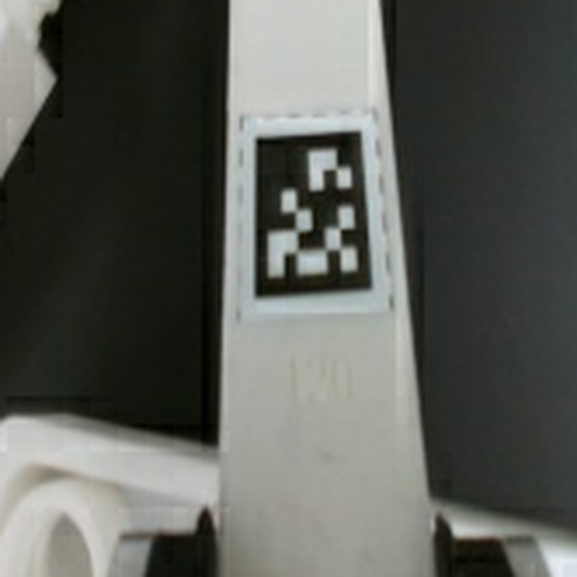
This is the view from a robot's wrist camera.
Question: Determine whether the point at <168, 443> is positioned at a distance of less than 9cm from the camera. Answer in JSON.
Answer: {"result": false}

